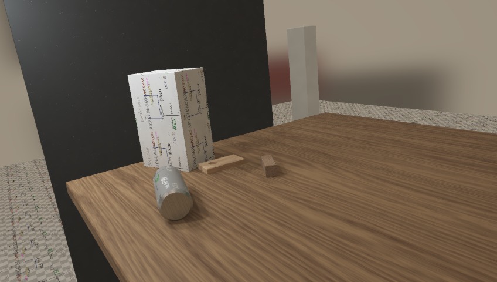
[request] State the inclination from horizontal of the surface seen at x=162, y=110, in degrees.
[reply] 90
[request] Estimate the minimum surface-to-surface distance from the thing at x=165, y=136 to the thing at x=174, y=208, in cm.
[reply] 9.2
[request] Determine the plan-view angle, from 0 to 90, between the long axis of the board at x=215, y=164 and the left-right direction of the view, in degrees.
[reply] 31
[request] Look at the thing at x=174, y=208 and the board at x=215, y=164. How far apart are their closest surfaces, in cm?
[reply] 7.9
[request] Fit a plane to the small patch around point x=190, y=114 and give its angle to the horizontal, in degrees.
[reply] 90
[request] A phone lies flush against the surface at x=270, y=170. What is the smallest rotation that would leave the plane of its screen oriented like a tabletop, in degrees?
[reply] 90
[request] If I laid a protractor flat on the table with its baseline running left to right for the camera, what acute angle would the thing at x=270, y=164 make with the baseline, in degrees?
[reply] 84
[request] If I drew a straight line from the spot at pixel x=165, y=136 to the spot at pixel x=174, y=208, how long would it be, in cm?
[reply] 26.7
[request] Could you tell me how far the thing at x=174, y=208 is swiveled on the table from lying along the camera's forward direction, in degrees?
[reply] 17
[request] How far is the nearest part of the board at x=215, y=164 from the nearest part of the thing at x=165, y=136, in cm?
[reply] 0.6
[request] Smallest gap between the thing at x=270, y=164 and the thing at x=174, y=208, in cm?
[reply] 15.8
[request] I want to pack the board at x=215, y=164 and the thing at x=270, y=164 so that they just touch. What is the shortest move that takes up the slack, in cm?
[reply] 4.6
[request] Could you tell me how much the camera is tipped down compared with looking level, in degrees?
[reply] 15
